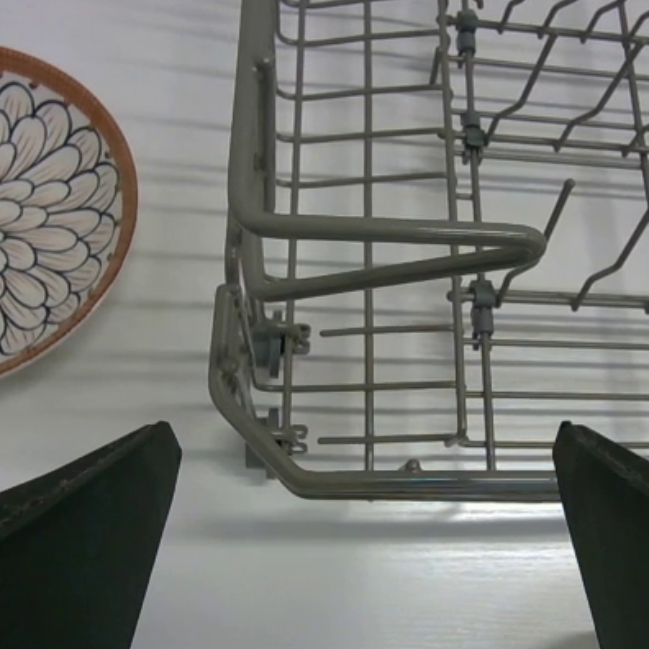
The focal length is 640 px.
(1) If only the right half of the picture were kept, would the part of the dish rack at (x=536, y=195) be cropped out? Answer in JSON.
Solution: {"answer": "no"}
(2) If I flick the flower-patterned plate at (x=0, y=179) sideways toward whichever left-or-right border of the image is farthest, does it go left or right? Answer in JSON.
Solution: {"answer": "right"}
